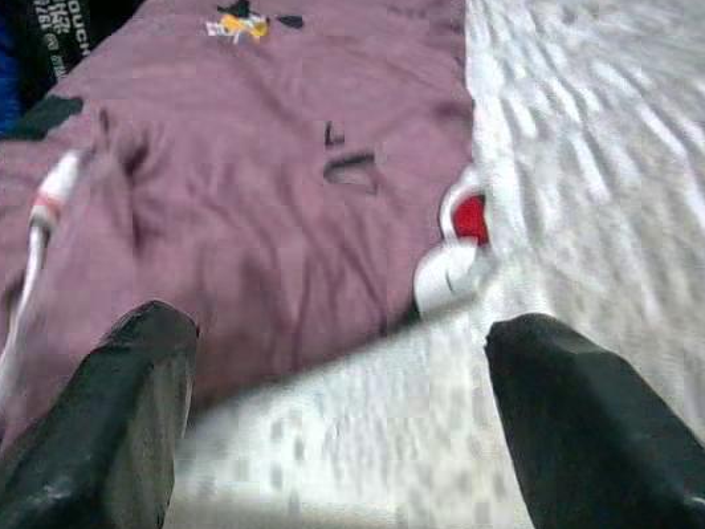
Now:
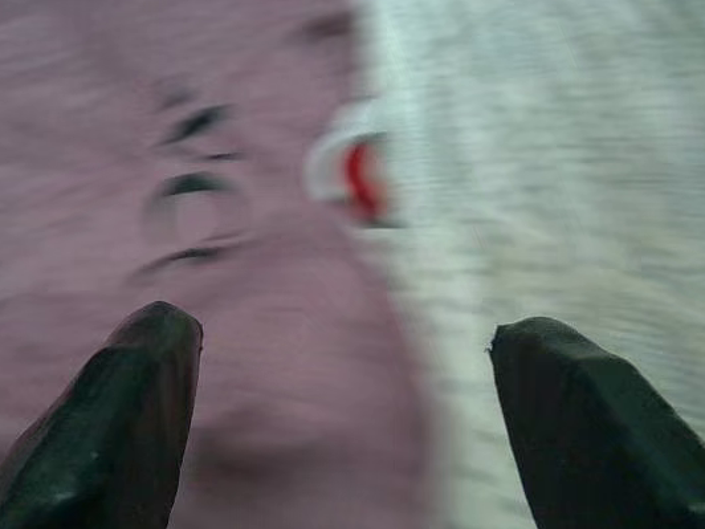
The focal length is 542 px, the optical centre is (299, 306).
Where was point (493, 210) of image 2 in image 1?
[555, 264]
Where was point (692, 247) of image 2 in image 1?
out of view
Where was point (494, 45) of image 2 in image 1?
[568, 151]
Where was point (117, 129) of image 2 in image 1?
[291, 153]
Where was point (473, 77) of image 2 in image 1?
[549, 171]
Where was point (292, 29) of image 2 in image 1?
[419, 109]
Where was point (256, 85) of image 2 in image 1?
[394, 143]
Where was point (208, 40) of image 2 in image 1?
[356, 104]
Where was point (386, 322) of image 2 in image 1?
hidden
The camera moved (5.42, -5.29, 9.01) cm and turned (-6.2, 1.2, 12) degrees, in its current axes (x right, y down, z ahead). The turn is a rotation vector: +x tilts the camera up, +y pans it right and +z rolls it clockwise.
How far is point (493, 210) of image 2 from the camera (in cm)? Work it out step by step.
Match in image 1: (555, 264)
Lens distortion: small
Without the rotation = (555, 264) rotated by (6.2, -1.2, -12) degrees = (526, 153)
Disparity in y = 153 - 210 = -57 px
Pixels from centre = 153 - 306 = -153 px
Depth = (focal length * move down - pixels from centre * move ahead) / disparity = (542 * (-5.29) - (-153) * 9.01) / (-57) = (-2867.18 - (-1378.53)) / (-57) = -1488.65 / (-57) = 26.1 cm
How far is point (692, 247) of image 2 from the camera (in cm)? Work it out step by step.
Match in image 1: out of view, so can't triangulate
Estimated depth: about 23.7 cm
